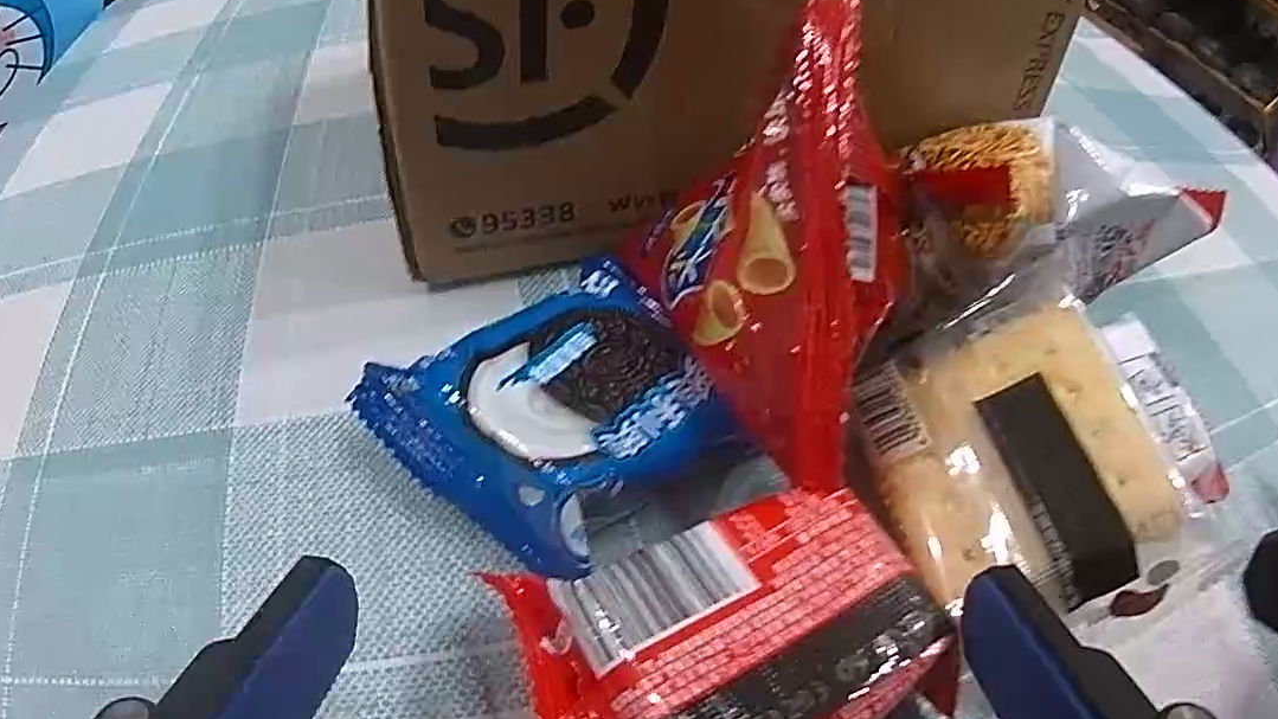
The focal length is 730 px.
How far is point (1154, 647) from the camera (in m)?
0.17
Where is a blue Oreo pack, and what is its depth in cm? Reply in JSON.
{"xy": [571, 400], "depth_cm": 18.5}
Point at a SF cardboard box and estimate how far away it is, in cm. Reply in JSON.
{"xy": [577, 53], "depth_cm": 20.6}
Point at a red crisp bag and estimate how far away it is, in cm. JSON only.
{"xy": [715, 662], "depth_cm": 12.9}
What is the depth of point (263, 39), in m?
0.42
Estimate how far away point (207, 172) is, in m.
0.31
